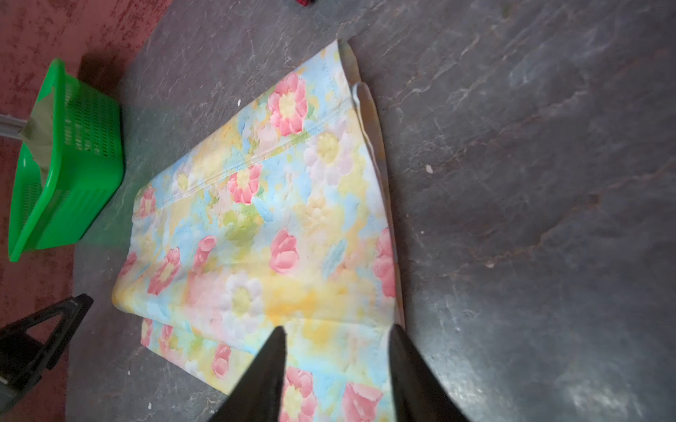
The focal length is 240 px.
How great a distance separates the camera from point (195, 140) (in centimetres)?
32.7

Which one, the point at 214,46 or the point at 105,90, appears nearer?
the point at 214,46

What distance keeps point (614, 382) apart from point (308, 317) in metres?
0.157

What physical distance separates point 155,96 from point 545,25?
1.711 feet

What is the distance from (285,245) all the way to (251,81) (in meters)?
0.191

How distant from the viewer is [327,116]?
0.173 m

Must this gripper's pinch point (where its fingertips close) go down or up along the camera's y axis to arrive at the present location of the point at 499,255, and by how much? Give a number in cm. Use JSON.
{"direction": "up", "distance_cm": 2.3}

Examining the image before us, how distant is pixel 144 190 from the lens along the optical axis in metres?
0.341

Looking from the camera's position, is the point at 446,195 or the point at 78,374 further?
the point at 78,374

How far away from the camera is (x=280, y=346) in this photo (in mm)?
89

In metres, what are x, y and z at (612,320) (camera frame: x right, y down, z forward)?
(0.129, 0.050, 0.110)

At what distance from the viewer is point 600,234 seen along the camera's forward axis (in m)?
0.115

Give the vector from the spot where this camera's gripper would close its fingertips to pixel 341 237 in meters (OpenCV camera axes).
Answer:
(0.006, -0.029, 0.074)

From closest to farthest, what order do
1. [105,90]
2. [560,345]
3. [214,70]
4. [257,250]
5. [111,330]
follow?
[560,345]
[257,250]
[214,70]
[111,330]
[105,90]

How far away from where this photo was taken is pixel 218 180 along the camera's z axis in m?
0.243

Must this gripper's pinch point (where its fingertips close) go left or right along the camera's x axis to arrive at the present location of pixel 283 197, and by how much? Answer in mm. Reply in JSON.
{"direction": "left", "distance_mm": 41}

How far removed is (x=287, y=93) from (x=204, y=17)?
0.277 meters

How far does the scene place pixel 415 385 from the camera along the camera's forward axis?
2.60 inches

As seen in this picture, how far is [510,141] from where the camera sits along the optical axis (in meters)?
0.137

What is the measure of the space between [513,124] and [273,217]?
179 mm

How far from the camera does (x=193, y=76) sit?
0.349 meters

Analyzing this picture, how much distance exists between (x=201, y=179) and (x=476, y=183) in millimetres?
258

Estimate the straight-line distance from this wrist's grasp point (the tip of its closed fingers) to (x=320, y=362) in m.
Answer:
0.079

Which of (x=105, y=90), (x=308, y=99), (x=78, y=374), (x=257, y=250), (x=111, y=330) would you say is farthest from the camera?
(x=105, y=90)

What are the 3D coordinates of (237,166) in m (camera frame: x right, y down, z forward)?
(-0.093, -0.034, 0.228)

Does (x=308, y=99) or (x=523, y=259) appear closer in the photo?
(x=523, y=259)

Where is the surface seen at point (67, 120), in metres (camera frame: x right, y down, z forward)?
(-0.446, -0.133, 0.398)
